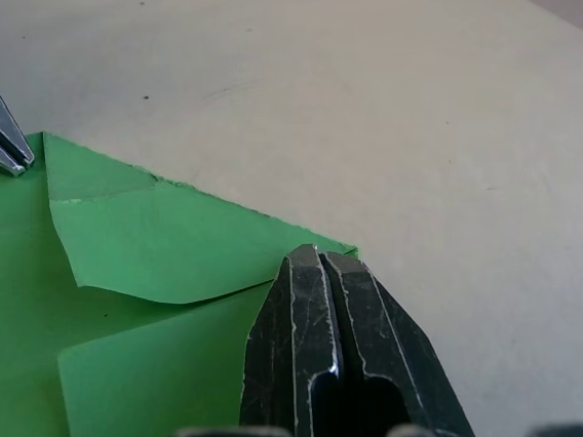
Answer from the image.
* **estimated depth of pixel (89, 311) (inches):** 3.7
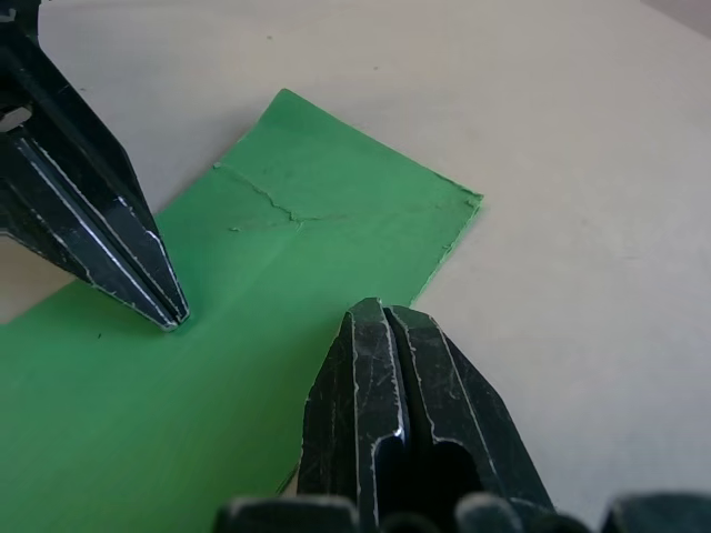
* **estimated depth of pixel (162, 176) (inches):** 5.0
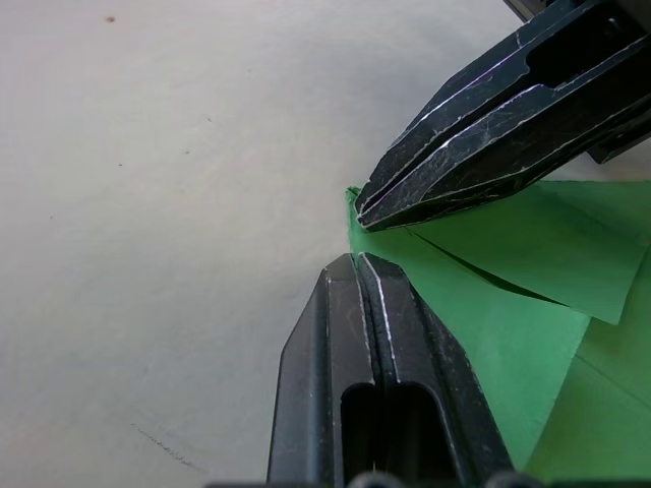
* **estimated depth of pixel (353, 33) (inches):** 5.8
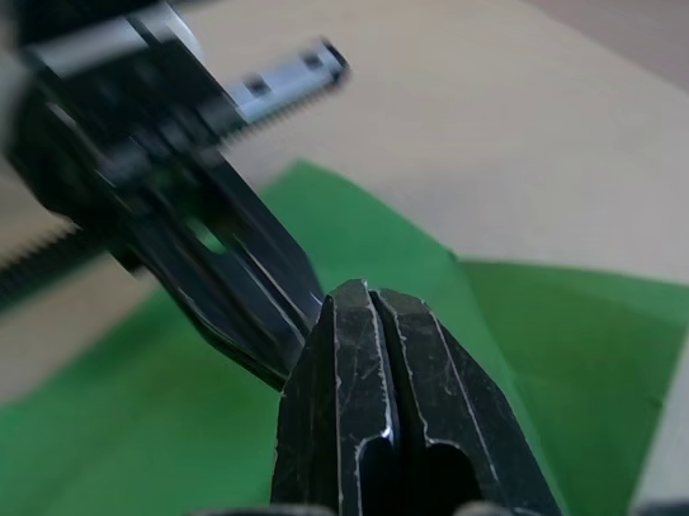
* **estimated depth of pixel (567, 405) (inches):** 6.0
